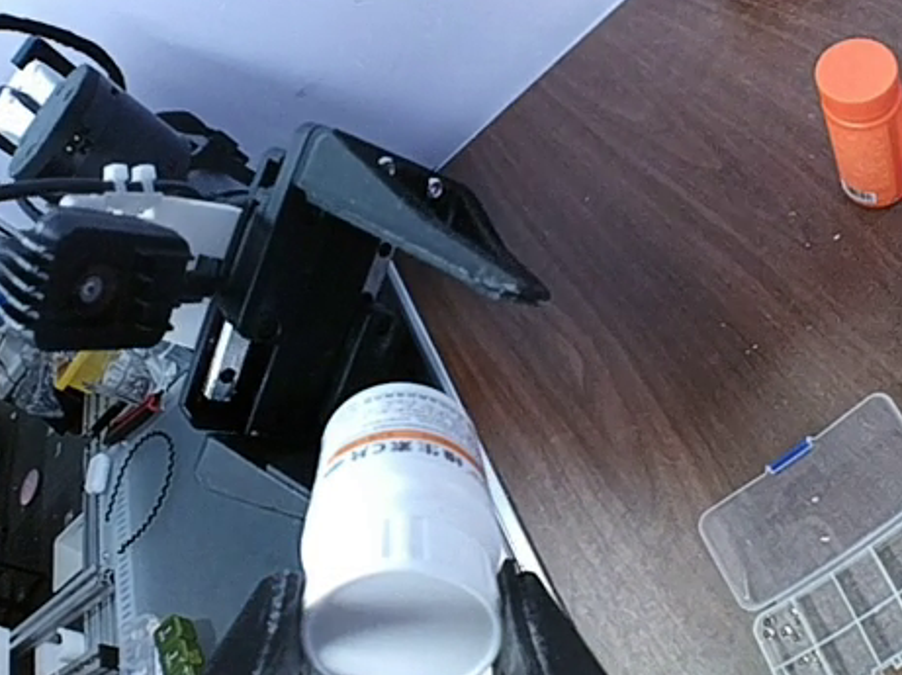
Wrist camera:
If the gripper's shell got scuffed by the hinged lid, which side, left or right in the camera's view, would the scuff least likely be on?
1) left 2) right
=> 1
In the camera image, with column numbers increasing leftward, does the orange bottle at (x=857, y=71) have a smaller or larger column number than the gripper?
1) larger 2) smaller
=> 2
